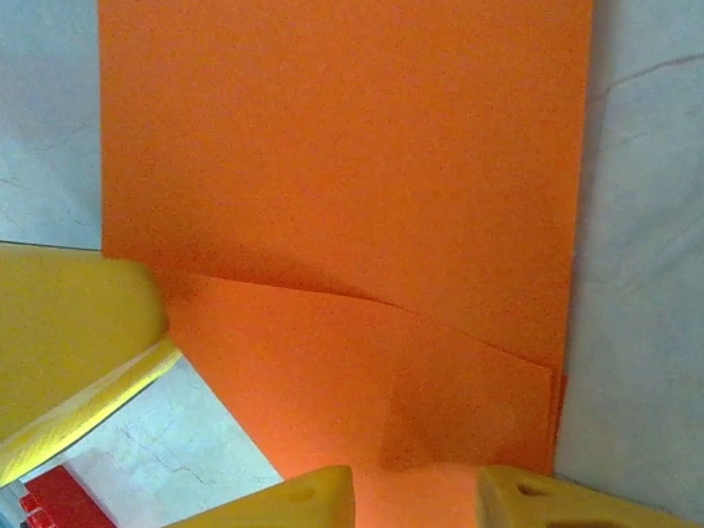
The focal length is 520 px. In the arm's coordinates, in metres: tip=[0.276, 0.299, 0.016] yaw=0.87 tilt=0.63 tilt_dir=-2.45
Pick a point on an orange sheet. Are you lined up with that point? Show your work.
Orange sheet: pixel (365, 385)
Where the gripper would land if it went straight down: (425, 485)
Offset right in the image ≈ -0.014 m
Offset up in the image ≈ 0.016 m
Image right, in the arm's axes = (cos(yaw), sin(yaw)) = (cos(0.87), sin(0.87)) = (0.645, 0.764)
Image up, in the arm's axes = (-sin(yaw), cos(yaw)) = (-0.764, 0.645)
Move = offset right * image right + offset up * image up = -0.014 * (0.645, 0.764) + 0.016 * (-0.764, 0.645) = (-0.021, 0.000) m
Target = tip + move = (0.276, 0.299) + (-0.021, 0.000) = (0.255, 0.299) m
Distance to move = sqrt((-0.021)^2 + 0.000^2) = 0.021 m
Lined up (within 0.02 m)? 0.021 >= 0.02, so no
